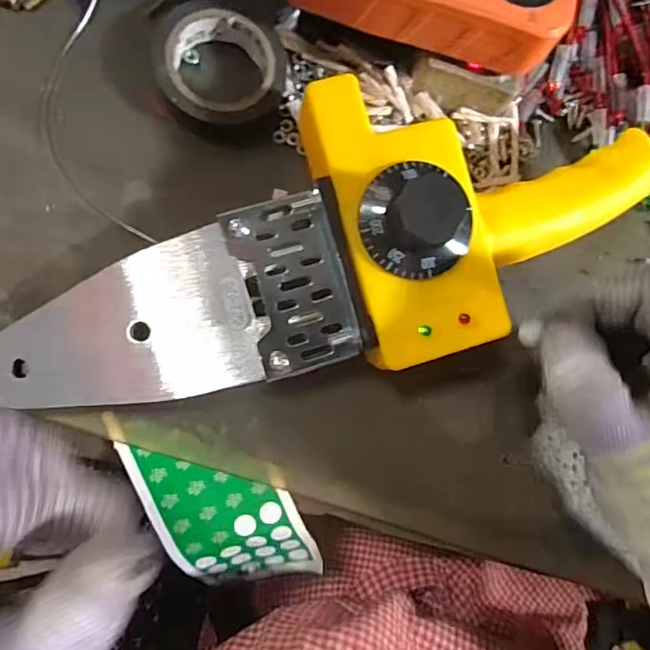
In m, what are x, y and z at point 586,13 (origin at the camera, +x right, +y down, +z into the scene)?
(0.138, -0.164, 0.275)

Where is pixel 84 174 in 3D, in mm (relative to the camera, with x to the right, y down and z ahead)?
(-113, -71, 243)

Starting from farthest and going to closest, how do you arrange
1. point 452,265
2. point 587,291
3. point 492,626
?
point 492,626
point 452,265
point 587,291

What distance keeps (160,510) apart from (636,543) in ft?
0.641

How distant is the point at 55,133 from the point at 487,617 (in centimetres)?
37.0

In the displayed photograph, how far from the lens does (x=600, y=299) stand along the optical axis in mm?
194

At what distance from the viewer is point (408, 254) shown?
0.707ft

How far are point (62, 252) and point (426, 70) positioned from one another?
0.194m

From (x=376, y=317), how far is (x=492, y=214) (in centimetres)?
7.1

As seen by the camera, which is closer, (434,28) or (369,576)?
(434,28)

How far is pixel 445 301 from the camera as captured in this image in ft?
0.728

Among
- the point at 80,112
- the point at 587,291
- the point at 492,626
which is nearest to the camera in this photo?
the point at 587,291

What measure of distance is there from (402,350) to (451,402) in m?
0.058

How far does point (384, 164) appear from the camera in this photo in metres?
0.218

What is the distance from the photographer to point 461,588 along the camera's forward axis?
322 millimetres

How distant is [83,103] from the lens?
247 mm

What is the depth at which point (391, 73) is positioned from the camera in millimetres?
261

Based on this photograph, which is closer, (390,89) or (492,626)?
(390,89)

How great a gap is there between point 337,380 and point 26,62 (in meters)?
0.212

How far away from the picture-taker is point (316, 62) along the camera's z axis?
10.60 inches

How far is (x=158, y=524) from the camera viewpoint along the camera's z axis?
9.35 inches

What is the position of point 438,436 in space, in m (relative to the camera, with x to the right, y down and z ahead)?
(0.057, 0.056, 0.259)
